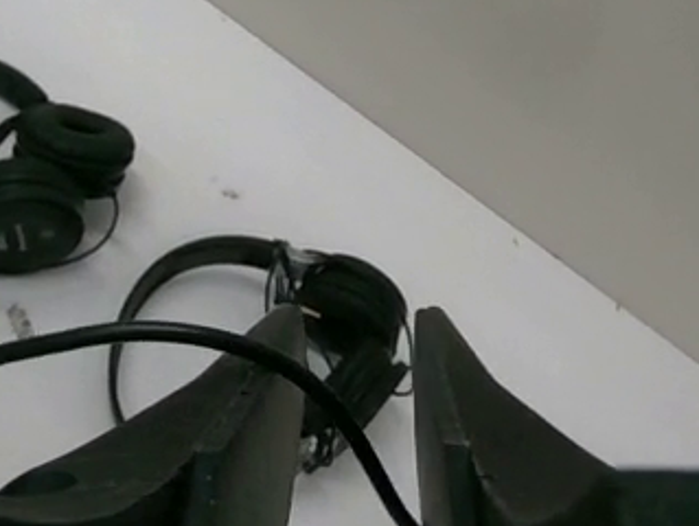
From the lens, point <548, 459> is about 8.2cm away.
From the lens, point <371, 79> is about 65.2cm away.
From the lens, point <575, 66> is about 56.1cm away.
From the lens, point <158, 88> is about 61.2cm away.
